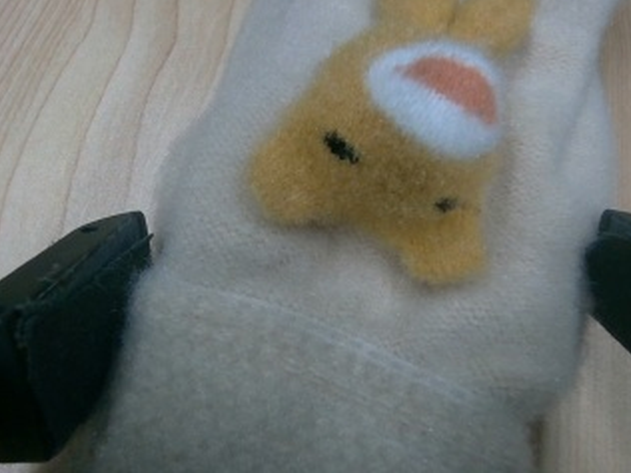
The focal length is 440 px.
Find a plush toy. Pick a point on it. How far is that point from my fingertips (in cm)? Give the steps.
Where the fingertips would meet: at (358, 214), depth ≈ 10.8 cm
Plush toy: at (376, 158), depth ≈ 6.4 cm
Forward = object depth - fingertip depth = 6.4 - 10.8 = -4.4 cm
Right of the fingertips ≈ 0.1 cm
Down from the fingertips ≈ -0.6 cm
Total distance = sqrt(forward^2 + right^2 + down^2) = sqrt((-4.4)^2 + 0.1^2 + (-0.6)^2) = 4.4 cm
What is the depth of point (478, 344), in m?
0.069
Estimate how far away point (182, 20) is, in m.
0.137
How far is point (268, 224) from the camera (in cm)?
6.5
